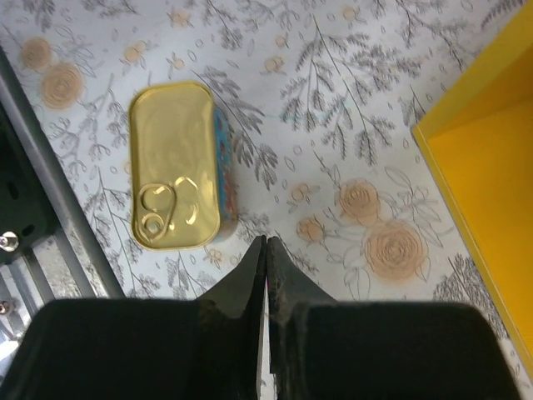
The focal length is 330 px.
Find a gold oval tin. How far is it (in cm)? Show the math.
Position in the image: (172, 145)
Endpoints: (168, 84), (177, 248)
Size in the image = √((177 − 168)² + (248 − 84)²) = 164 px
Physical size ≈ 9.9 cm
Distance from the camera = focal length × physical size / size in the image = 330 × 9.9 / 164 = 19.9 cm
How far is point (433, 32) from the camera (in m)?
0.231
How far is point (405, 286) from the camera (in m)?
0.213
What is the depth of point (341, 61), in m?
0.237
